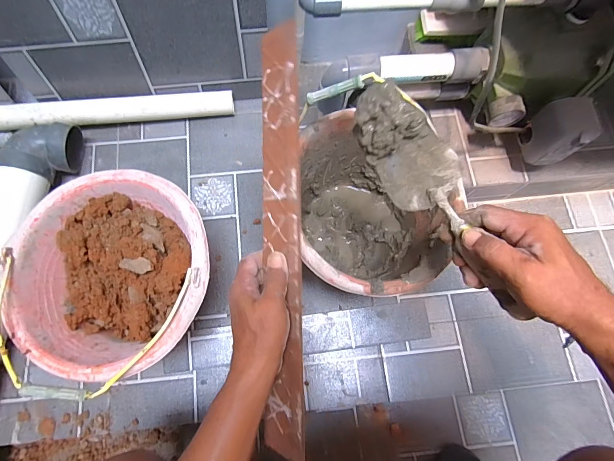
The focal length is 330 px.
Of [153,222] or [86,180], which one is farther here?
[153,222]

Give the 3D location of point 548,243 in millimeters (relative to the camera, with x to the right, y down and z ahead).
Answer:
(204, 12, 292)

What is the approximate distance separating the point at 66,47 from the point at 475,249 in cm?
76.2

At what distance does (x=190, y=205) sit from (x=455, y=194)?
1.289 ft

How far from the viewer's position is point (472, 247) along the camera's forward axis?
0.32m

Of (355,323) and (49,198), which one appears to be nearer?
(49,198)

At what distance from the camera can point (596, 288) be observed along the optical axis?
0.929ft

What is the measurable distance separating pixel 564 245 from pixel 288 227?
250mm

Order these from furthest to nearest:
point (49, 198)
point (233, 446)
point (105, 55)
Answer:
point (105, 55)
point (49, 198)
point (233, 446)

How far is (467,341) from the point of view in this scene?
636mm

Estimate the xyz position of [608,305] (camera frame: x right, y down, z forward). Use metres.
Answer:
(0.243, 0.062, 0.279)

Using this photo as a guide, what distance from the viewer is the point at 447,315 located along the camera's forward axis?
2.112 ft

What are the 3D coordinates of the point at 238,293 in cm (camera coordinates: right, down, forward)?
(-7.4, 6.8, 34.0)

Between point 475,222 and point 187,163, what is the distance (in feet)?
1.89

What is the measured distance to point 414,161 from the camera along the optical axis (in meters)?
0.35

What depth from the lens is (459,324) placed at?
2.110ft

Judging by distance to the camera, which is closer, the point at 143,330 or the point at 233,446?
the point at 233,446

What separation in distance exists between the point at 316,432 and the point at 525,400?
43.1 centimetres

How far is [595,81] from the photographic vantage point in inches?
21.01

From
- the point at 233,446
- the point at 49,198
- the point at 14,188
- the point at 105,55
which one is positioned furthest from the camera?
the point at 105,55

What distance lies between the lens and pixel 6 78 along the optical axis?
0.64m

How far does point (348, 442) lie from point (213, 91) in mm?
771

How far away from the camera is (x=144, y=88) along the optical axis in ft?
2.27
